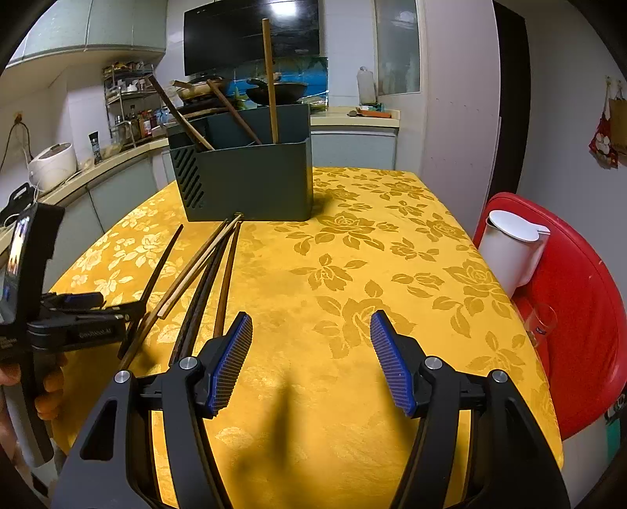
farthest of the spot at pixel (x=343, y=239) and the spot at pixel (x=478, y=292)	the spot at pixel (x=343, y=239)
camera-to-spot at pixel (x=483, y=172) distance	67.4 centimeters
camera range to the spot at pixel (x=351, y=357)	16.7 centimeters
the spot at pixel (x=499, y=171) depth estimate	67.3 centimeters
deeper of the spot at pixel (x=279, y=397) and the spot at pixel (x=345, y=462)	the spot at pixel (x=279, y=397)
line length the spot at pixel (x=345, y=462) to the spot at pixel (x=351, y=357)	8.0 centimeters
